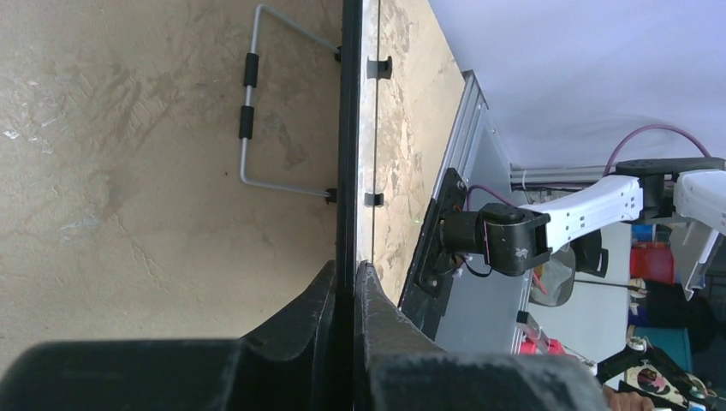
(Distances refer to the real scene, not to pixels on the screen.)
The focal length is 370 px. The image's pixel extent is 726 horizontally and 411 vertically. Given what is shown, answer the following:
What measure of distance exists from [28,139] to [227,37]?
0.152 metres

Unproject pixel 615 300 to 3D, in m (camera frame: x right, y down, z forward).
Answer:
(1.491, 0.556, 2.196)

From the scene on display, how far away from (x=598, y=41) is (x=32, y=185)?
0.669 m

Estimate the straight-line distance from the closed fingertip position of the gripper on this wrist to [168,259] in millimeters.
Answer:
171

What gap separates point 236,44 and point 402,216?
0.290 metres

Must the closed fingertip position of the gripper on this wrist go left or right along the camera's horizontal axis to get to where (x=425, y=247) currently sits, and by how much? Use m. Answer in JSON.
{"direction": "right", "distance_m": 0.089}

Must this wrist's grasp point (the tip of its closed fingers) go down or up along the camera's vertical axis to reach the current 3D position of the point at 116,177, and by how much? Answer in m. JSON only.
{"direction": "up", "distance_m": 0.044}

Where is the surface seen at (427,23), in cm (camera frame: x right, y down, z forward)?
(8.7, -27.5, 54.4)

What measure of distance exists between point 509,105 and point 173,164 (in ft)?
2.067

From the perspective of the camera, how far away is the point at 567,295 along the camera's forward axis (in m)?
1.434

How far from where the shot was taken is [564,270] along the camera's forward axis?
140.8 cm

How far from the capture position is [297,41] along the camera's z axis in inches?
13.63

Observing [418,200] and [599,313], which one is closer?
[418,200]

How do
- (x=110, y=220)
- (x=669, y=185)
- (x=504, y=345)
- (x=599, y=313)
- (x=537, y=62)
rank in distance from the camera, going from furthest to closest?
(x=599, y=313) → (x=504, y=345) → (x=537, y=62) → (x=669, y=185) → (x=110, y=220)

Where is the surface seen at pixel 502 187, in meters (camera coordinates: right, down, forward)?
(0.294, -0.047, 0.805)

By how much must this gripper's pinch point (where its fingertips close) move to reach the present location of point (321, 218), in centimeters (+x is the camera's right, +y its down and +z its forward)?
(-4.0, -1.4, 22.6)

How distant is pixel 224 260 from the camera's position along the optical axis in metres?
0.290

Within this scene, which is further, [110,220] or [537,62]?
[537,62]

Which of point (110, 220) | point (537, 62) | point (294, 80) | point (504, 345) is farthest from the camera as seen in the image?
point (504, 345)

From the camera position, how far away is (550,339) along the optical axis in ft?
3.452

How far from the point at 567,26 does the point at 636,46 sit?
10.4 centimetres

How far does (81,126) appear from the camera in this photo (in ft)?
0.706

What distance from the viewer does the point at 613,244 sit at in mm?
2280

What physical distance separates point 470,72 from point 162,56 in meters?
0.545

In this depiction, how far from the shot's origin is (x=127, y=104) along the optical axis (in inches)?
9.20

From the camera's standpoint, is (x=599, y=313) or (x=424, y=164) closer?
(x=424, y=164)

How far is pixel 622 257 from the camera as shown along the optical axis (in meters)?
2.253
